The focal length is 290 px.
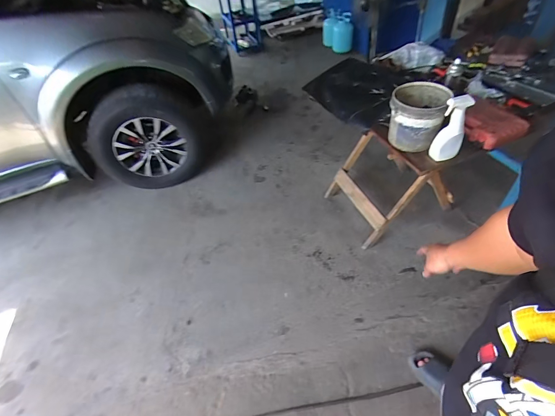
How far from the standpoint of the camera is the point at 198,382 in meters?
1.323

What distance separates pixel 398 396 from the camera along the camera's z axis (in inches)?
47.22

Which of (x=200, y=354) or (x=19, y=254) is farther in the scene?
(x=19, y=254)

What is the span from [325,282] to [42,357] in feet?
4.794

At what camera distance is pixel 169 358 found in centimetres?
140.7

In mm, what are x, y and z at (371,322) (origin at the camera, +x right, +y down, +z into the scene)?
(454, 555, 1427)

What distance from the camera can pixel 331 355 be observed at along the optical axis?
1347 mm

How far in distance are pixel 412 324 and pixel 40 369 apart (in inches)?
70.32

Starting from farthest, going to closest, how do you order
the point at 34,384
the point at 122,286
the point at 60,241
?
the point at 60,241, the point at 122,286, the point at 34,384

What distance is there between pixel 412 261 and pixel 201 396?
1.249 m

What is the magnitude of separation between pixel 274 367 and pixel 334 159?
1.555 metres

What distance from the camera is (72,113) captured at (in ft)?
6.019

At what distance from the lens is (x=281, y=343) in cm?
141.1

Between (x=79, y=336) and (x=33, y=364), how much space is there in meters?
0.210

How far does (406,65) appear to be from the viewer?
5.044 ft

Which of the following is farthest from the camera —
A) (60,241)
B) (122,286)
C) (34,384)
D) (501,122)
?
(60,241)

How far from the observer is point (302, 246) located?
1767 millimetres

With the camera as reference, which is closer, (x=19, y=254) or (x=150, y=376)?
(x=150, y=376)

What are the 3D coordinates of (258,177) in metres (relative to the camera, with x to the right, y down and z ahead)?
(-0.141, -0.221, 2.152)

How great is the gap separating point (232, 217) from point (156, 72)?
0.910m

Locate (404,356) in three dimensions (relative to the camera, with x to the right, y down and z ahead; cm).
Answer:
(56.0, 65.6, 130.0)

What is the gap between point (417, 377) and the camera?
1.233m

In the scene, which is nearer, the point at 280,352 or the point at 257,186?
the point at 280,352
